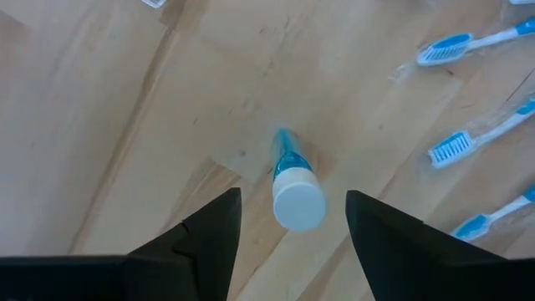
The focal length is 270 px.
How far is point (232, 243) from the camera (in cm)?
9.1
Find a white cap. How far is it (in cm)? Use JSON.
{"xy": [299, 204], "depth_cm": 10.0}
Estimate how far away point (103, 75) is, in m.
0.16
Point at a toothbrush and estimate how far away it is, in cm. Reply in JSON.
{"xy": [446, 50], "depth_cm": 16.6}
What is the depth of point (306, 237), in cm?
19.7
